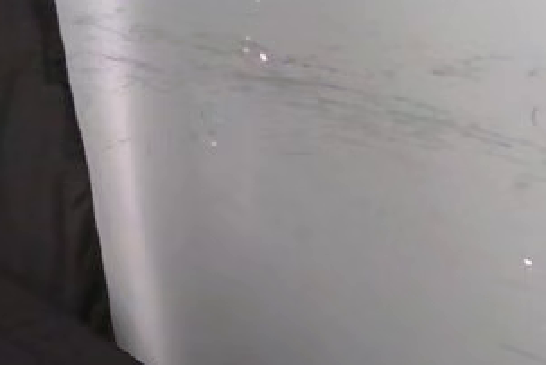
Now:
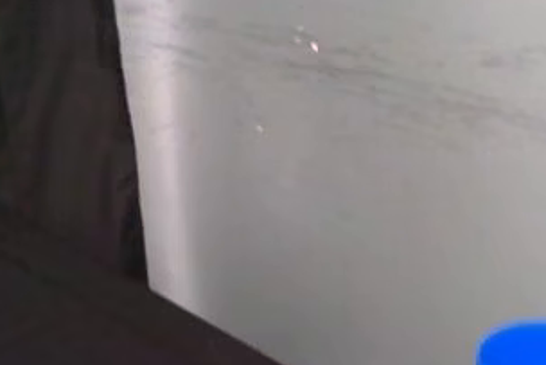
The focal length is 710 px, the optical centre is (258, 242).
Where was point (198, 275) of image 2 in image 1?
[162, 293]
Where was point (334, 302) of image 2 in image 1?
[296, 324]
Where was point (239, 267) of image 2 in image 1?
[201, 286]
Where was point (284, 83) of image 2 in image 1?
[235, 95]
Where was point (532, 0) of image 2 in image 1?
[481, 5]
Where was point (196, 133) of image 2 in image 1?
[152, 148]
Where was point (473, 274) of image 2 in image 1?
[433, 295]
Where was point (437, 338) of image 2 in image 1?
[399, 362]
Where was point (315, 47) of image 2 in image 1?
[264, 57]
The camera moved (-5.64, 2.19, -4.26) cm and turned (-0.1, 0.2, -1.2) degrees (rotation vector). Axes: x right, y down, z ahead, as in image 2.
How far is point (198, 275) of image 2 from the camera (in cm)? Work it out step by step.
Same point in image 1: (162, 293)
Lens distortion: small
With the camera's turn undone = (162, 293) rotated by (0.1, -0.2, 1.2) degrees = (158, 290)
Disparity in x = 158 - 198 = -40 px
Pixels from centre = 158 - 258 = -100 px
Depth = (focal length * move right - pixels from centre * move ahead) / disparity = (710 * (-5.64) - (-100) * (-4.26)) / (-40) = (-4004.4 - 426) / (-40) = -4430.4 / (-40) = 110.8 cm
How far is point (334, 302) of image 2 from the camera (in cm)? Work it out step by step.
Same point in image 1: (296, 324)
Lens distortion: small
With the camera's turn undone = (296, 324) rotated by (0.1, -0.2, 1.2) degrees = (292, 323)
Disparity in x = 292 - 334 = -42 px
Pixels from centre = 292 - 258 = 34 px
Depth = (focal length * move right - pixels from centre * move ahead) / disparity = (710 * (-5.64) - 34 * (-4.26)) / (-42) = (-4004.4 - (-144.84)) / (-42) = -3859.56 / (-42) = 91.9 cm
